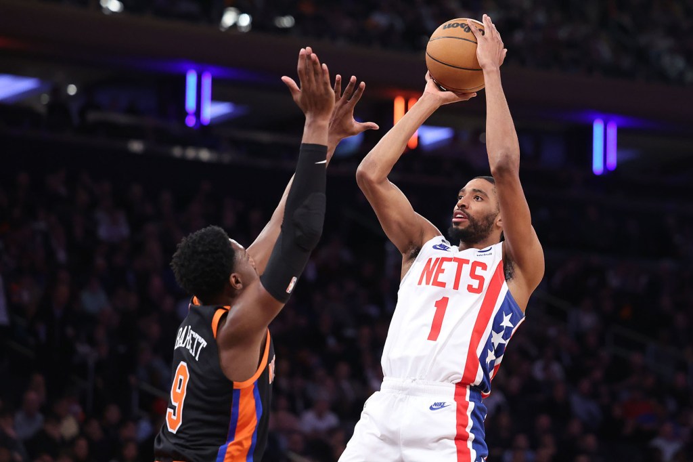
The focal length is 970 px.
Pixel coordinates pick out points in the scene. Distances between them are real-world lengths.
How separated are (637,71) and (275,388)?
10.6 meters

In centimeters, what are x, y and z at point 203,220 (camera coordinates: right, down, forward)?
(-205, -15, 1389)

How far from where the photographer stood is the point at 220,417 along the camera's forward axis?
11.4 ft

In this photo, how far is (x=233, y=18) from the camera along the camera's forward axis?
16016mm

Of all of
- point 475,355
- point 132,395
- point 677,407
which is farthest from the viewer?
point 677,407

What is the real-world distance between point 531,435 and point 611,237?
639 cm

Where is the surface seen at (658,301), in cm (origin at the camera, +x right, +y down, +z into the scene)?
(541, 123, 1681)

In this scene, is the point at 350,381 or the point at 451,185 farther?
the point at 451,185

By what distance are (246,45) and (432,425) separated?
12.6 metres

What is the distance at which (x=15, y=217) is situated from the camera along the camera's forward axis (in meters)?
12.2

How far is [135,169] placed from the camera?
1533 cm

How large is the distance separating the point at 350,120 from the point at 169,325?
25.8 ft

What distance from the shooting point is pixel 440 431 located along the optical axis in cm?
416

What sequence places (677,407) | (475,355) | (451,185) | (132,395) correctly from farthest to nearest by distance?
1. (451,185)
2. (677,407)
3. (132,395)
4. (475,355)

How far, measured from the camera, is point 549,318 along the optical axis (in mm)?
16062

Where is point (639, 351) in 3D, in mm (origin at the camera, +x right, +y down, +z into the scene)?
(4815, 1972, 15891)

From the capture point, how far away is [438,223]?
16.4m

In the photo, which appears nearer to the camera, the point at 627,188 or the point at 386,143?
the point at 386,143

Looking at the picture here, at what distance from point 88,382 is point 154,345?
3.17 ft

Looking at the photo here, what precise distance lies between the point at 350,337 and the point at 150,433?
3.59 m

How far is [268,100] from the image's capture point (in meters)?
21.1

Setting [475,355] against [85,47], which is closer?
[475,355]

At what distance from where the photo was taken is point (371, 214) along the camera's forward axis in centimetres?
1666
